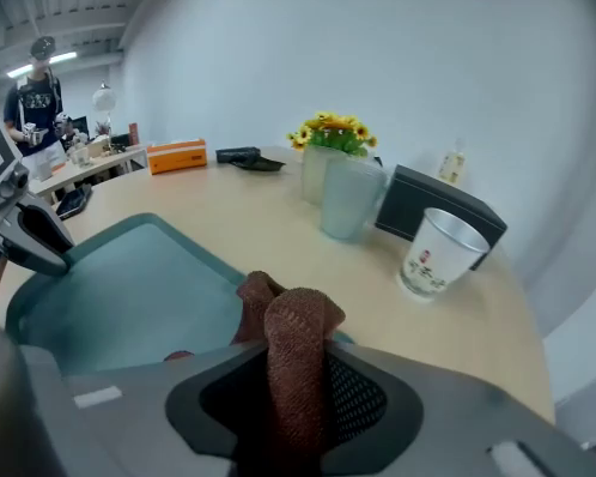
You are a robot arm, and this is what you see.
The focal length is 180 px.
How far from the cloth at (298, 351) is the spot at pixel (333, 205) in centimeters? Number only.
18.4
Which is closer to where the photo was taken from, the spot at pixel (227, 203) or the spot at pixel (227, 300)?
spot at pixel (227, 300)
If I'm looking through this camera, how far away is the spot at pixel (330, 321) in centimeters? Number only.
10.2
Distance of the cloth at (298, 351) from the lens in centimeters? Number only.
8.0
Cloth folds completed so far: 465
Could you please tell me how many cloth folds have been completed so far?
So far, 465 cloth folds have been completed.
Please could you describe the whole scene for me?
A gripper holds a brown cloth over a pale wooden table, next to a teal tray. Further along the table are a paper-style cup, pale containers, yellow flowers, a dark box and an orange box against a white wall. A person stands in the background near another table.
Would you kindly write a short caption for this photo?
A gripper lifts a brown cloth beside a tray on a tabletop.
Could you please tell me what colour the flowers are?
The flowers are yellow.
